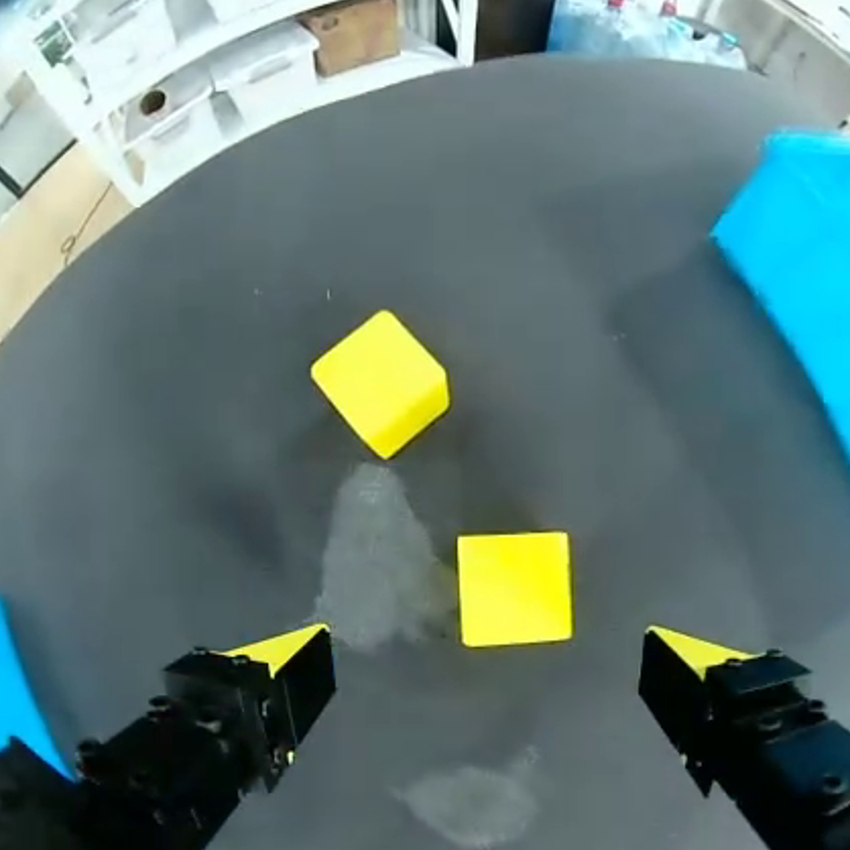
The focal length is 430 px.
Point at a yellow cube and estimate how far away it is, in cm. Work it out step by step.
Location: (517, 586)
Opposite edges: (457, 592), (571, 587)
Span in the image = √((571 - 457)² + (592 - 587)²) = 114 px
Real span ≈ 3.1 cm
Distance = focal length × real span / span in the image = 430 × 3.1 / 114 = 11.7 cm
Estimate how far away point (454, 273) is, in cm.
15.6
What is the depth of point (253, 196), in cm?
15.6
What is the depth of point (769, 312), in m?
0.163
